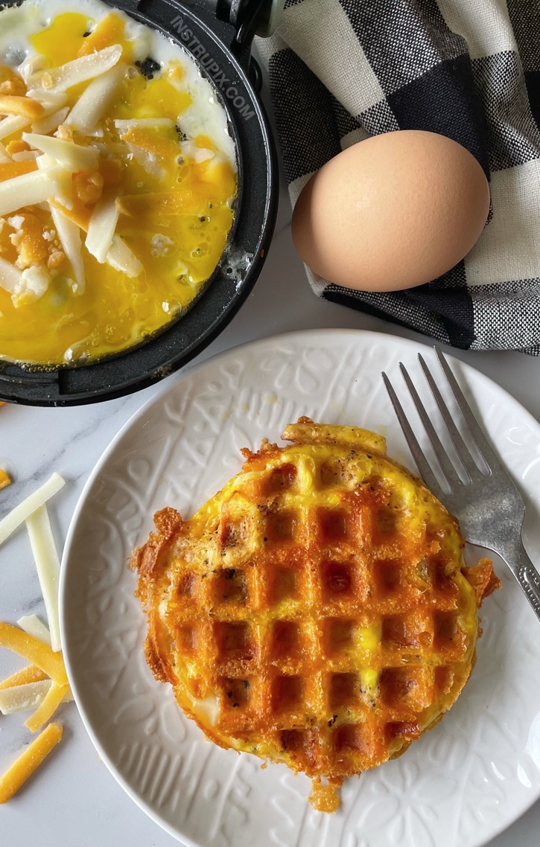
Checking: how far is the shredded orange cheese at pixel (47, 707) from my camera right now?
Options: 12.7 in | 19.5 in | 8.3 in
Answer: 12.7 in
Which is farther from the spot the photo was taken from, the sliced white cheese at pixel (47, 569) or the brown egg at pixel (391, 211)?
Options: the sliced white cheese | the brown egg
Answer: the sliced white cheese
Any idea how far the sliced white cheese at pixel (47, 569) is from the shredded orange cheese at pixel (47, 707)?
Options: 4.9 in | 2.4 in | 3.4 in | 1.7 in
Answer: 1.7 in
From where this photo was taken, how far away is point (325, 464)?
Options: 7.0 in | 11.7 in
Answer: 11.7 in
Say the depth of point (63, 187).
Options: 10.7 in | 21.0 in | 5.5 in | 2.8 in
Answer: 10.7 in
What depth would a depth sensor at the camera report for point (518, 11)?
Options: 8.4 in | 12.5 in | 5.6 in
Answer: 12.5 in
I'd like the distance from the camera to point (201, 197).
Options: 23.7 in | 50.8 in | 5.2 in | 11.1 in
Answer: 11.1 in
